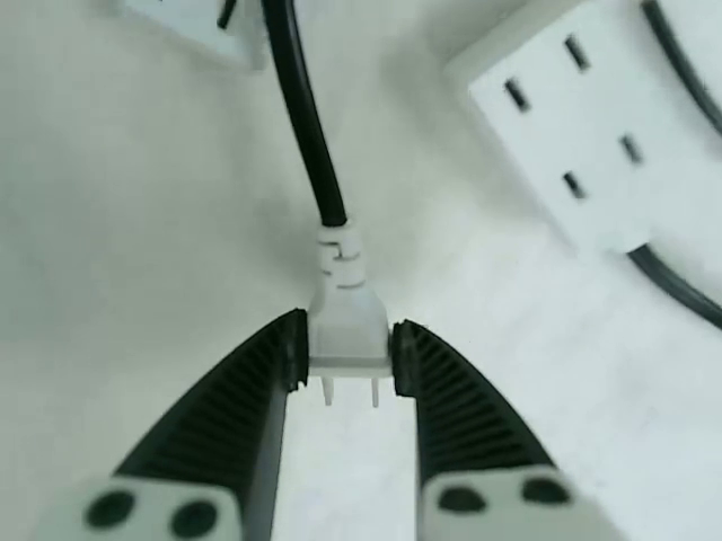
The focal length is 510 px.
- Which lies at the greater depth: the spot at 514,63 or the white two-prong plug @ 344,321? Answer in JSON.
- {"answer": "white two-prong plug @ 344,321"}
- Which lies at the greater depth: the spot at 132,398 or the spot at 687,29? Answer in JSON.
- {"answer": "spot at 132,398"}
- How far from the camera would you say the white outlet socket @ 570,140 is in cm? Answer in JSON.
- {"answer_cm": 10.1}
- Give me the range from the camera to the spot at 332,290. Use cm. Answer in JSON.
- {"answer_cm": 11.7}
- Depth estimate for the spot at 285,34, please. Use cm. Answer in JSON.
- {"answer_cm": 9.2}
